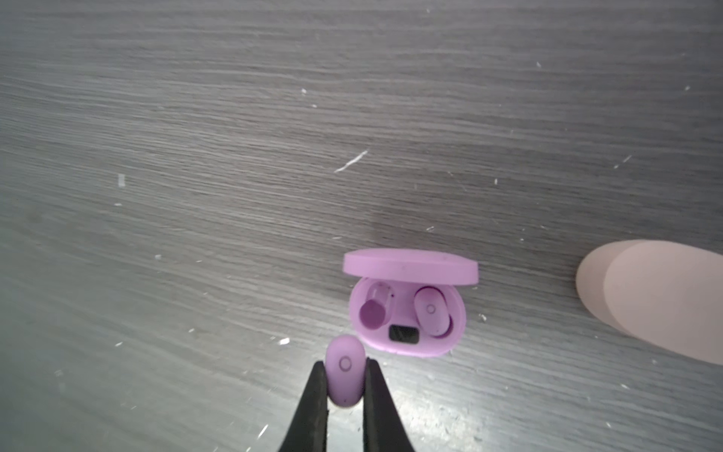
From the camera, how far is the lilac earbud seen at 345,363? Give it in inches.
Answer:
I'd estimate 3in.
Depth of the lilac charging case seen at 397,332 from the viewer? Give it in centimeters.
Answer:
13cm from the camera.
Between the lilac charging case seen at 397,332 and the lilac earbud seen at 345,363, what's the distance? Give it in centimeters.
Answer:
5cm or so.
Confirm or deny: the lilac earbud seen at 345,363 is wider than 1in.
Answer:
nope
